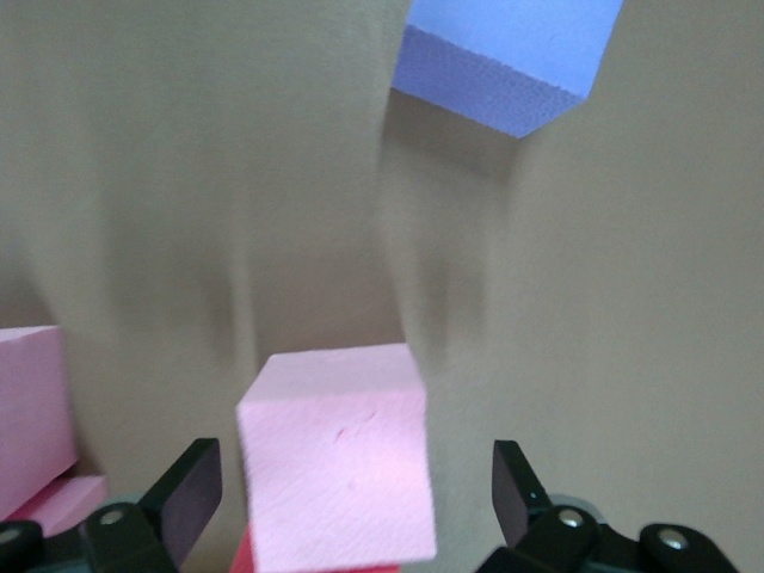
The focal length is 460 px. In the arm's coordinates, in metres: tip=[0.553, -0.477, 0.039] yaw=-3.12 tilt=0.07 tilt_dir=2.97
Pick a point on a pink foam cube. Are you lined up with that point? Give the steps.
Pink foam cube: pixel (337, 451)
Where the gripper would land: (356, 466)
Error right in the image ≈ -0.006 m
Error up in the image ≈ 0.019 m
Image right, in the arm's axes = (cos(yaw), sin(yaw)) = (cos(-3.12), sin(-3.12)) = (-1.000, -0.022)
Image up, in the arm's axes = (-sin(yaw), cos(yaw)) = (0.022, -1.000)
Move = error right × image right + error up × image up = -0.006 × (-1.000, -0.022) + 0.019 × (0.022, -1.000) = (0.006, -0.019) m
Goal = tip + move = (0.553, -0.477) + (0.006, -0.019) = (0.559, -0.496) m
Distance to move = √(0.006² + (-0.019)²) = 0.01992 m
Lined up (within 0.02 m)? 0.01992 < 0.02, so yes
